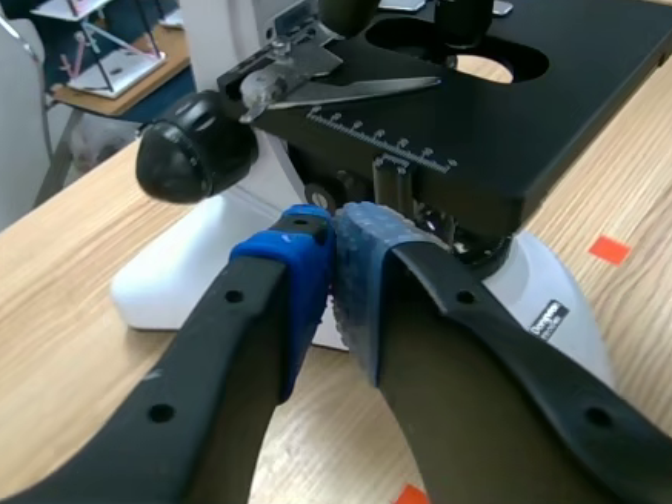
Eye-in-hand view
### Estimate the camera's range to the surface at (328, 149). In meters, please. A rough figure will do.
Roughly 0.23 m from the viewpoint.

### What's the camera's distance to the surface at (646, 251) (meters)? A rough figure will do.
That's 0.40 m.

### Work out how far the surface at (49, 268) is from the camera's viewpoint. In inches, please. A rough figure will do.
About 17 in.

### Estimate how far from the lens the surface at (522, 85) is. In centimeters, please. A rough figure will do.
The depth is 22 cm.

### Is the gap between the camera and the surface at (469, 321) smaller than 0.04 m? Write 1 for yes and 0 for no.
0

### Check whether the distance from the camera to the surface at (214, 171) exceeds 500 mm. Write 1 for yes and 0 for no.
0

